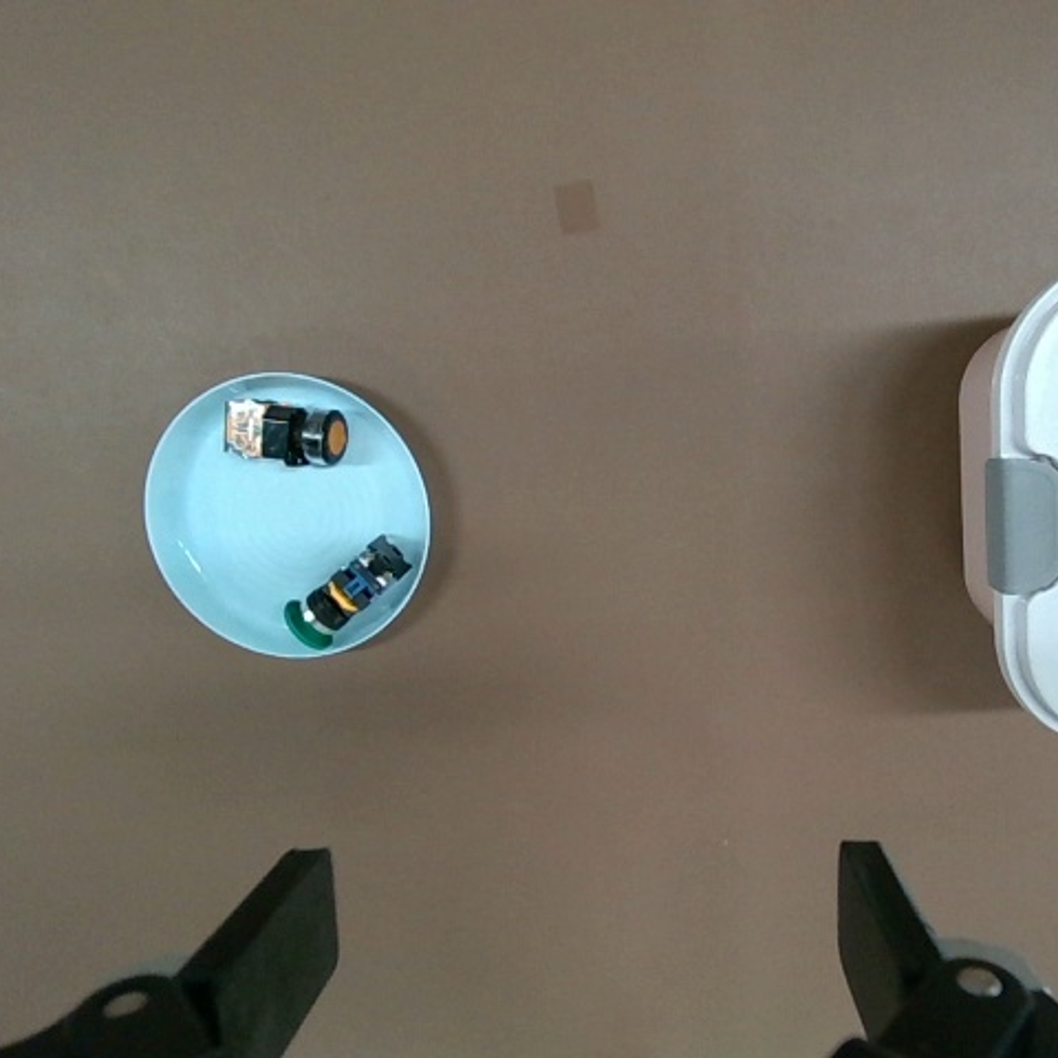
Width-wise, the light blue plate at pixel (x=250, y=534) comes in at 183 millimetres.
